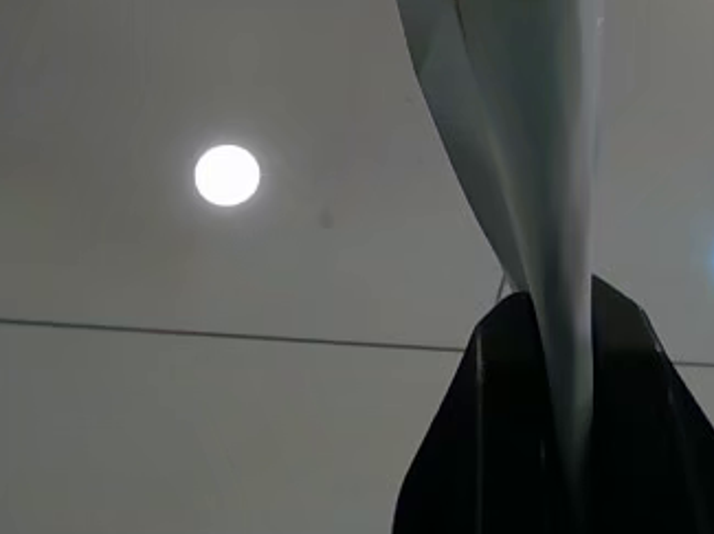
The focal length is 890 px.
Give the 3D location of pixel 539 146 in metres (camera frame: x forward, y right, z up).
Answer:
(0.081, 0.017, 0.011)

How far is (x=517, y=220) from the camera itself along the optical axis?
0.274 feet

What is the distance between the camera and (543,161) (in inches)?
3.17

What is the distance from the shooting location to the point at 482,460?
7.3cm

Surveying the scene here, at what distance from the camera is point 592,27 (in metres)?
0.08

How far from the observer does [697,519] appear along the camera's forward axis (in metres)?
0.07

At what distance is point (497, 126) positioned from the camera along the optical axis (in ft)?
0.28

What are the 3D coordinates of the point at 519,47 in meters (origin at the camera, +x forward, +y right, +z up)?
(0.083, 0.015, 0.021)

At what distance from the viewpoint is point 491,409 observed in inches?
3.00

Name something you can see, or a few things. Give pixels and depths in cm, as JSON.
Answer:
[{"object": "curled white paper scrap", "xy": [519, 84], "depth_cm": 8.2}]

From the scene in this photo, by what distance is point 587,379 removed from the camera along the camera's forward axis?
0.255 feet
